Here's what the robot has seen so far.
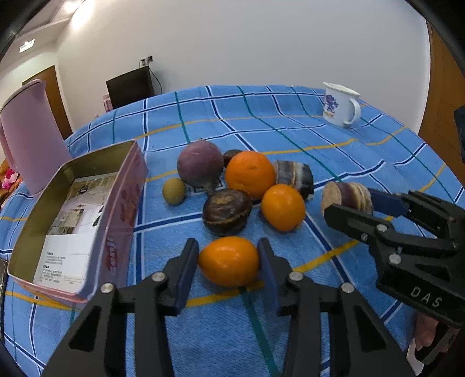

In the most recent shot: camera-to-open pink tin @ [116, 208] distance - 13.2 centimeters.
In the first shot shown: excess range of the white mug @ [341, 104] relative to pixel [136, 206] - 13.1 centimeters.
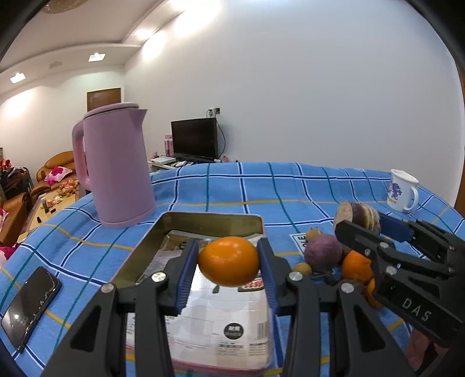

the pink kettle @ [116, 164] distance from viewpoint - 26.6 centimeters.
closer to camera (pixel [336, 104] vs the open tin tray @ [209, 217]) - The open tin tray @ [209, 217].
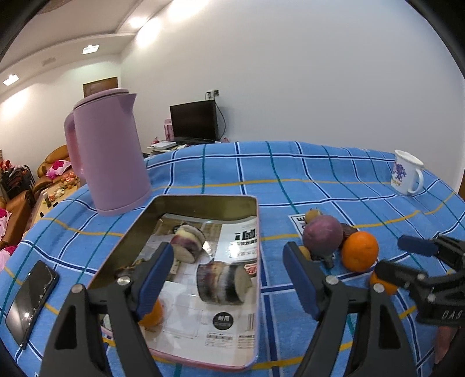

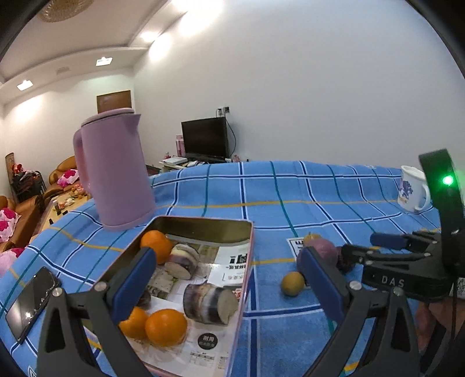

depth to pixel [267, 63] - 124.8 centimeters.
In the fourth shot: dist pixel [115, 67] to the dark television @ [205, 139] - 356.1 centimeters.
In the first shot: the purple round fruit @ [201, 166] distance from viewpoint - 16.6 centimeters.
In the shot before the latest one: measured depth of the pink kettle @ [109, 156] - 25.4 centimeters.
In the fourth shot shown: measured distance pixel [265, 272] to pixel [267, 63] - 171.8 centimeters.
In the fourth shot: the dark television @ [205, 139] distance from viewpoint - 195.9 centimeters.
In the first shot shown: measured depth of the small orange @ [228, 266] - 10.0 centimeters.
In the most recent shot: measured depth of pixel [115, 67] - 274.3 centimeters.
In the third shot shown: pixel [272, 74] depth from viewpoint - 123.1 centimeters.
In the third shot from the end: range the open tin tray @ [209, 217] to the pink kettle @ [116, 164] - 19.0 centimeters.
